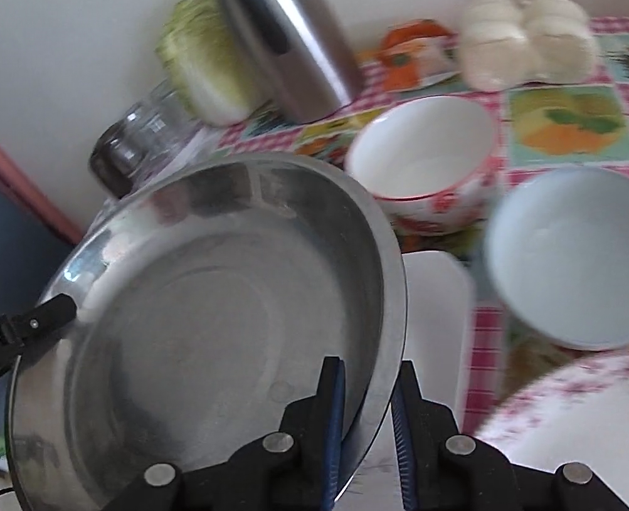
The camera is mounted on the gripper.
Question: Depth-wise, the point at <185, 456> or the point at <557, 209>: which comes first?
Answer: the point at <185, 456>

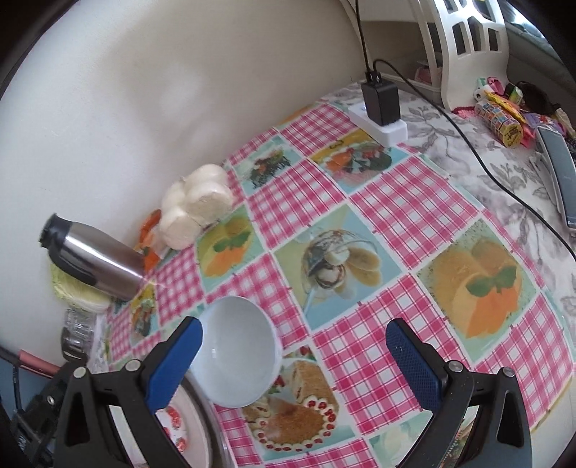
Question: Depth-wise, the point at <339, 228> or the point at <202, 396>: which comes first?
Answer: the point at <202, 396>

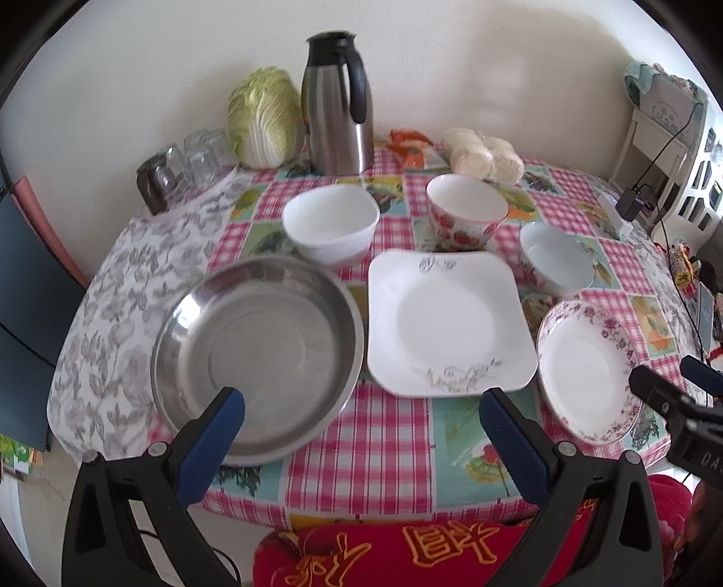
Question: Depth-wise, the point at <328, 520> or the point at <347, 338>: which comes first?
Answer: the point at <328, 520>

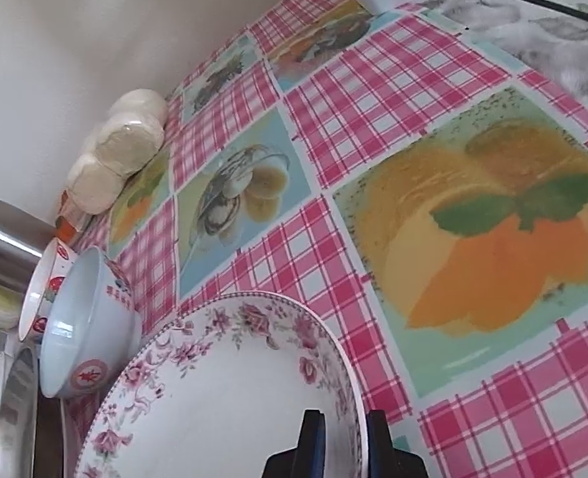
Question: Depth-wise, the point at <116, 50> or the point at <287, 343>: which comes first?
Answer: the point at <287, 343>

